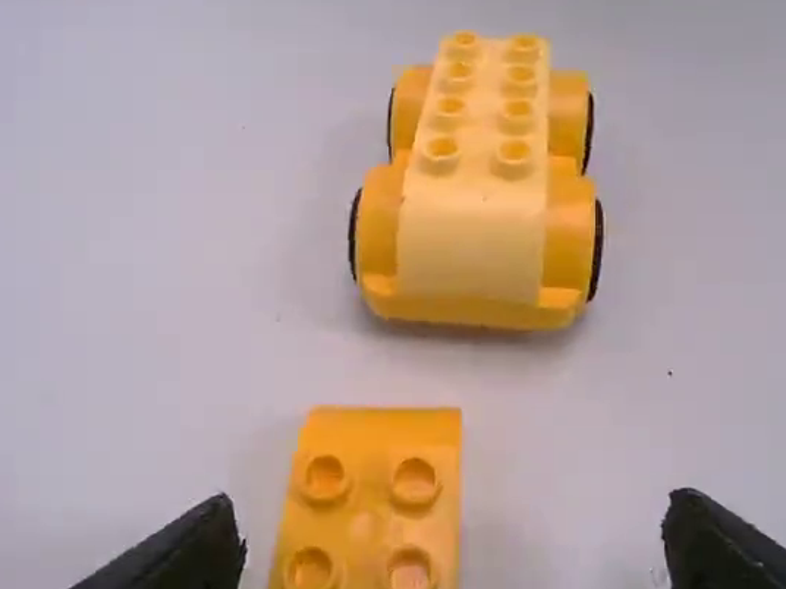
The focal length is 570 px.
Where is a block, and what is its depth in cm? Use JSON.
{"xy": [361, 531], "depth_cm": 9.8}
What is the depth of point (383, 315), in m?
0.14
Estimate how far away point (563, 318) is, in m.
0.13
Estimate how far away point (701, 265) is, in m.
0.16
